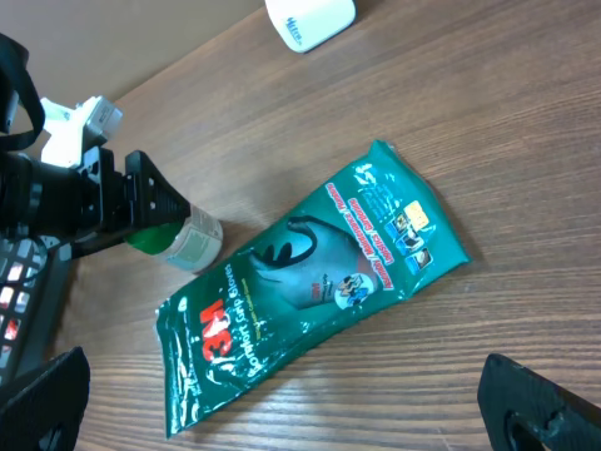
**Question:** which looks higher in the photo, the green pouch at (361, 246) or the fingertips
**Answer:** the green pouch at (361, 246)

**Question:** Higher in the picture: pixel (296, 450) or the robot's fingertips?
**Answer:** the robot's fingertips

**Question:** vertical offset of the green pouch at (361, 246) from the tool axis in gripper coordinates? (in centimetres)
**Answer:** 7.7 cm down

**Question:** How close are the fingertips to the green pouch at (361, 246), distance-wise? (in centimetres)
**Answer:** around 23.5 cm

